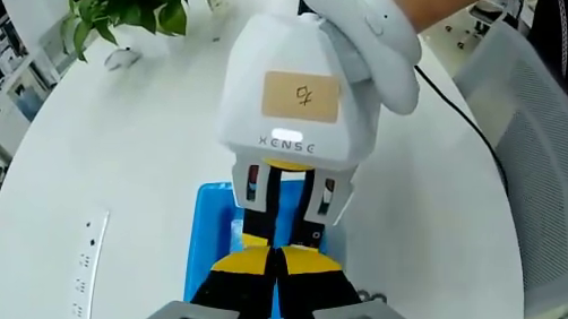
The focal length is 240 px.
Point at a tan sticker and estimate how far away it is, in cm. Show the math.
Position in the image: (308, 97)
Opposite edges: (264, 94), (338, 100)
Apparent span = sqrt((338 - 264)^2 + (100 - 94)^2) = 74 px
True span ≈ 2.6 cm
Distance = focal length * true span / apparent span = 240 * 2.6 / 74 = 8.4 cm
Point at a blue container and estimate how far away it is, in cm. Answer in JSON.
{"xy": [217, 216], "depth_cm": 24.8}
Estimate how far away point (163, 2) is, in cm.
38.5
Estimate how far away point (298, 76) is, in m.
0.080
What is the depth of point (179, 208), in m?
0.273
